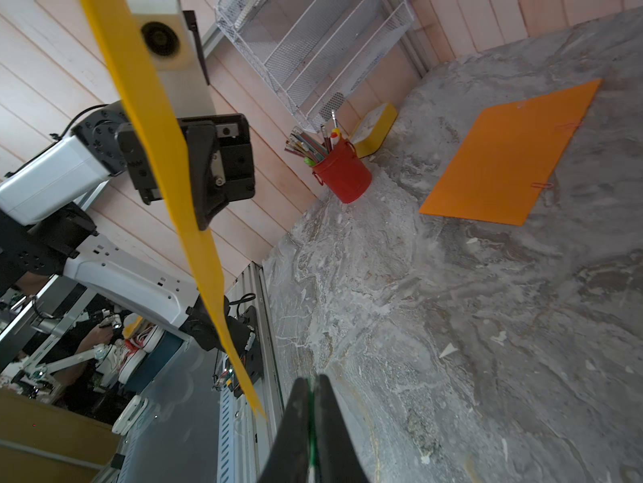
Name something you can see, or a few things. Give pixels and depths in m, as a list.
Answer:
- red pen cup [344,175]: 0.582 m
- orange sheet [506,158]: 0.376 m
- green paperclip [312,420]: 0.074 m

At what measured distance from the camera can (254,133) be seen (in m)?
0.72

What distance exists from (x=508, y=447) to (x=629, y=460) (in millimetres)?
65

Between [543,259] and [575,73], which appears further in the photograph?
[575,73]

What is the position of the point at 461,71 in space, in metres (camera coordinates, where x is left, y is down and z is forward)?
(-0.313, -0.353, 0.605)

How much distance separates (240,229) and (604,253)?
75.0cm

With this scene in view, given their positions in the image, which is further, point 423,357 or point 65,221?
point 65,221

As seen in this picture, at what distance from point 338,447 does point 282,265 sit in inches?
24.90

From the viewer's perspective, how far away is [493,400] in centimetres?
23.7

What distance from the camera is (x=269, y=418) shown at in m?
0.41

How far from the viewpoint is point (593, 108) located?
32.7 cm

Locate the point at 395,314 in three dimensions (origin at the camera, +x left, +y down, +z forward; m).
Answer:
(-0.096, 0.090, 0.358)

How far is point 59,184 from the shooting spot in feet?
1.06

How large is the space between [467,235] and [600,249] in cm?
12.2

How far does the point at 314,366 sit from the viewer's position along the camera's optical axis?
409 mm

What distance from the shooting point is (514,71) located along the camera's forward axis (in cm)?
47.4

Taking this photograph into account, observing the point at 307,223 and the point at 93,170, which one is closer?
the point at 93,170

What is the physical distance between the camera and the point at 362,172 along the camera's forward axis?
0.60 metres
